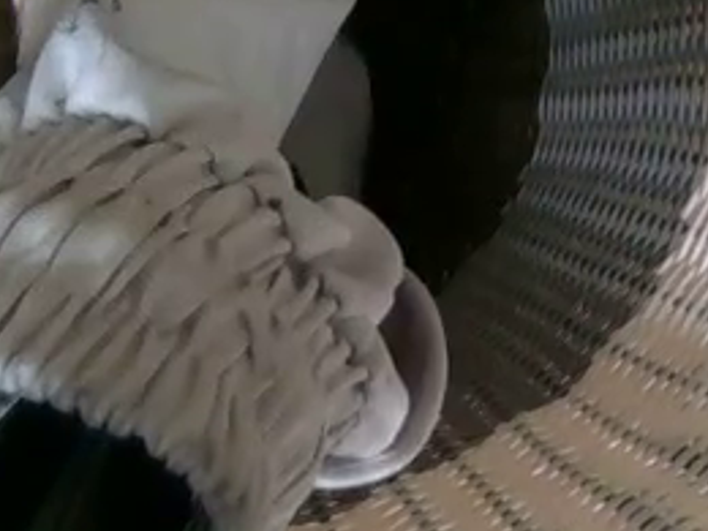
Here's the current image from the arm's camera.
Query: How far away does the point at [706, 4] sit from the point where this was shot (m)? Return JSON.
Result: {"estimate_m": 0.431}
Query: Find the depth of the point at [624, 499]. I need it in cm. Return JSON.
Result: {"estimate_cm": 33.7}
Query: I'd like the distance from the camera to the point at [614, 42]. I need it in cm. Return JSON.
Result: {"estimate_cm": 49.8}
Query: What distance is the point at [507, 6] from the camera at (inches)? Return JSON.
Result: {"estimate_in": 22.7}
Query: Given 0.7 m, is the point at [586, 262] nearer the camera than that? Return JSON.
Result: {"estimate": true}
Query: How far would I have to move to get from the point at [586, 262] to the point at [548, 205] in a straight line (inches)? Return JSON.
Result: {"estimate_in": 2.6}
